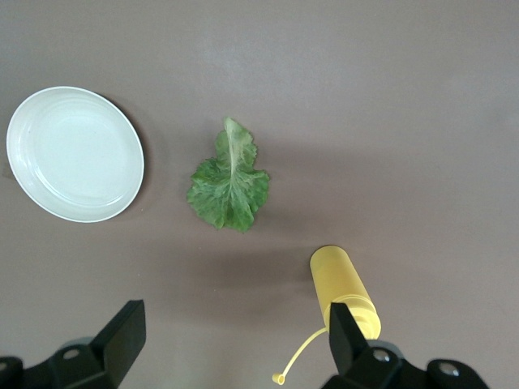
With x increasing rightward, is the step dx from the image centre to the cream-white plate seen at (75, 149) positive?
No.
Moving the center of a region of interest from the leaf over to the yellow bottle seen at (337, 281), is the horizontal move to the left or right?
Right.
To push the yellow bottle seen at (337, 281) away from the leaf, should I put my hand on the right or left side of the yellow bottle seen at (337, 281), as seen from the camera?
Left.
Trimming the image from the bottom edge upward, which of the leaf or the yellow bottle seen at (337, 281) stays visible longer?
The leaf.
